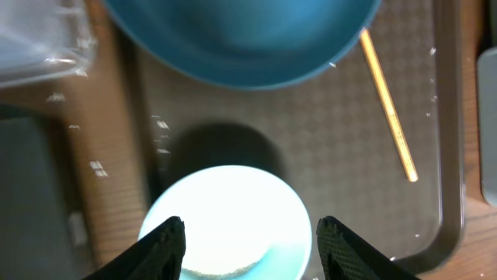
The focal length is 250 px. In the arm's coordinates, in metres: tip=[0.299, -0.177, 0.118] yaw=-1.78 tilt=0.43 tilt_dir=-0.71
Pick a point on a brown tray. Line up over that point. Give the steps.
Brown tray: at (314, 123)
Where the gripper would land: (221, 175)
Gap right in the picture ≈ 0.088 m
Gap up in the picture ≈ 0.039 m
Picture right, in the arm's axes = (cos(yaw), sin(yaw)) = (cos(-1.78), sin(-1.78)) = (-0.208, -0.978)
Picture up, in the arm's axes = (-sin(yaw), cos(yaw)) = (0.978, -0.208)
Move = gap right × picture right + gap up × picture up = 0.088 × (-0.208, -0.978) + 0.039 × (0.978, -0.208) = (0.020, -0.094) m
New position = tip + move = (0.299, -0.177) + (0.020, -0.094) = (0.319, -0.271) m
Length of the move = √(0.020² + (-0.094)²) = 0.096 m
Already lined up (within 0.02 m)? 0.096 ≥ 0.02, so no
